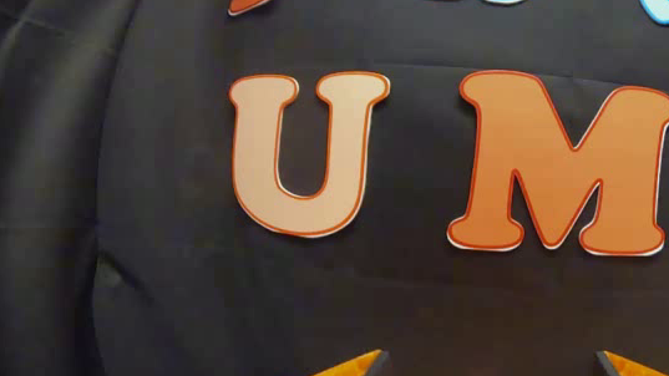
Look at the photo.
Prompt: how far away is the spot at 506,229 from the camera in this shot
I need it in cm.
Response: Looks like 61.4 cm.

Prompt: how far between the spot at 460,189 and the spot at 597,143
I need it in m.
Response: Around 0.256 m.

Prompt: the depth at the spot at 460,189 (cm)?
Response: 64.7 cm or so.

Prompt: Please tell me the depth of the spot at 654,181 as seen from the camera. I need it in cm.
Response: Looks like 52.3 cm.

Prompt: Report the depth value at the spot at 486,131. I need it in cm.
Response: The spot at 486,131 sits about 61.6 cm away.

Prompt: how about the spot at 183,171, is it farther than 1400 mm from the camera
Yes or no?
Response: No

